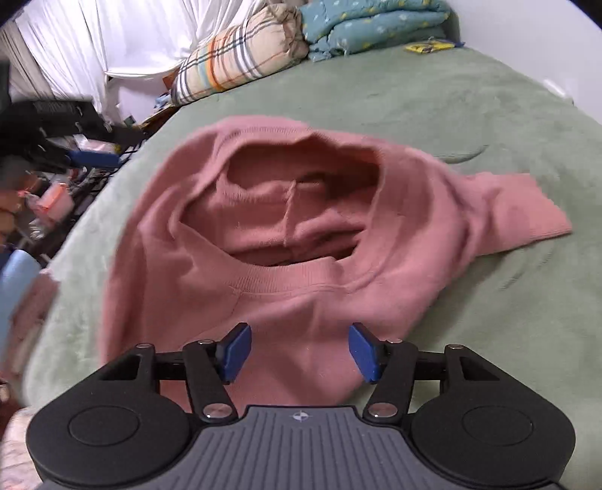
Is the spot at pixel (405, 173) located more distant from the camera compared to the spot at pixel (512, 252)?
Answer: nope
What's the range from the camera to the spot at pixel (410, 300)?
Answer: The camera is 14.3 centimeters from the spot at pixel (410, 300).
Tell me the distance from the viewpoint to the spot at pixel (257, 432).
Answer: Estimated at 5.0 centimeters.
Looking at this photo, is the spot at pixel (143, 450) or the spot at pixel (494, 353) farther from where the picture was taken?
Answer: The spot at pixel (494, 353).
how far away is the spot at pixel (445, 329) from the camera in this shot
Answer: That's 17.1 centimeters.
